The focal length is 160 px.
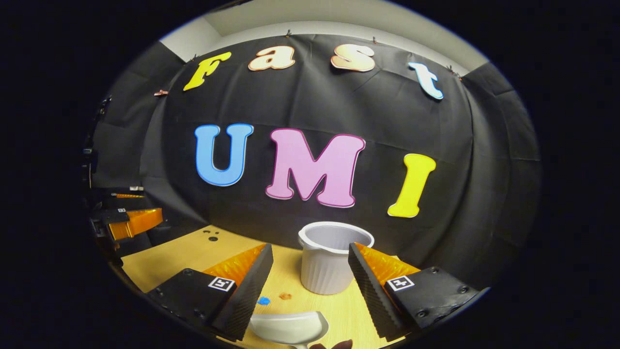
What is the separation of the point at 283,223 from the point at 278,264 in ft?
0.70

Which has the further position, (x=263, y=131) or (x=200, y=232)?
(x=200, y=232)

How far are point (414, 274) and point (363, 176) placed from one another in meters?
0.53

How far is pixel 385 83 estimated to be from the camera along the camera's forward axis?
1.585 ft

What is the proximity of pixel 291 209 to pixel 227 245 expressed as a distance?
0.40 metres

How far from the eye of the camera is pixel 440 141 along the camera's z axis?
19.31 inches

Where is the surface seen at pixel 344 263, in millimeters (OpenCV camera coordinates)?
(88, 253, 347)

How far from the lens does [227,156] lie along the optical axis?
2.037 feet

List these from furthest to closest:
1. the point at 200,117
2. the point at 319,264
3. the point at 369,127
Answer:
the point at 200,117 → the point at 369,127 → the point at 319,264

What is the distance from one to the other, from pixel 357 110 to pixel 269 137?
36.6 cm

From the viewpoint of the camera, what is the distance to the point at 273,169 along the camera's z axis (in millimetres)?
612

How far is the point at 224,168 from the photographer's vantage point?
0.64m

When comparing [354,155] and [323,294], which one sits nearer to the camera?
[323,294]

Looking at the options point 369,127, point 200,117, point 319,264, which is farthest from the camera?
point 200,117

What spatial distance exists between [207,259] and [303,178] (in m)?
0.57

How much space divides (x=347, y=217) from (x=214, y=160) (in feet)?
2.18

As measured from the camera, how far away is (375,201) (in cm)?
58.0

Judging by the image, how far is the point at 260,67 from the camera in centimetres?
53.7

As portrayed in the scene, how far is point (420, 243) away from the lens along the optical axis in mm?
580

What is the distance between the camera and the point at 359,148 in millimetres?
546

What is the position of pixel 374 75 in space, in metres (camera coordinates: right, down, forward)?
(0.273, -0.495, 0.483)

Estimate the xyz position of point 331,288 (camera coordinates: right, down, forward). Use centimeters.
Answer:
(6.5, 39.3, 37.2)

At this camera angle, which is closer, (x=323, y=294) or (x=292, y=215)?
(x=323, y=294)
